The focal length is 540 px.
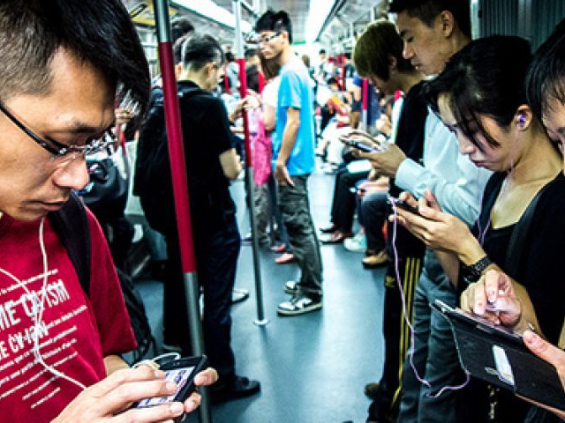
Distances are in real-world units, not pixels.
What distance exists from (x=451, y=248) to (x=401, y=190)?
34.8 inches

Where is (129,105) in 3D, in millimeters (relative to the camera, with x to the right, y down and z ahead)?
(-301, -209, 1053)

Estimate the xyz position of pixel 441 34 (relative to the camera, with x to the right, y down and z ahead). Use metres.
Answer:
(0.64, -0.71, 2.15)

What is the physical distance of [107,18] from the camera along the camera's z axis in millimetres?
914

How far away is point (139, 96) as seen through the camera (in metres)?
1.03

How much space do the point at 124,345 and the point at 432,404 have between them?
1306 mm

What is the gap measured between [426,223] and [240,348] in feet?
7.39

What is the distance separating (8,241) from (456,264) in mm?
1409

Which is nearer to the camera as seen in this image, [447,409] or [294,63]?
[447,409]

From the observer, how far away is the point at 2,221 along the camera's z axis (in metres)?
1.04

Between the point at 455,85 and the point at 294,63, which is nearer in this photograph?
the point at 455,85

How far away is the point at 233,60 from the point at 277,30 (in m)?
4.86

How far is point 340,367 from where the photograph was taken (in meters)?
3.27

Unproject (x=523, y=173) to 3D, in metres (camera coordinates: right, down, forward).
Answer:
(0.70, -0.11, 1.56)

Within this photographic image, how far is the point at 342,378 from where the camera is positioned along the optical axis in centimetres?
314

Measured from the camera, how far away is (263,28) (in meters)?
3.85

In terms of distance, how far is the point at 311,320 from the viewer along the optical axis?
392 cm

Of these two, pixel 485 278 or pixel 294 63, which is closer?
pixel 485 278

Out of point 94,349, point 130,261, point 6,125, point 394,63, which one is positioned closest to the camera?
point 6,125

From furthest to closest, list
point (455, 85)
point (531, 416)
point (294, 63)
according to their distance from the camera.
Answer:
1. point (294, 63)
2. point (455, 85)
3. point (531, 416)

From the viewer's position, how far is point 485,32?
2.33m

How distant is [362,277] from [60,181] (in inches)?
156

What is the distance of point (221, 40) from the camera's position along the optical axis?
1240 centimetres
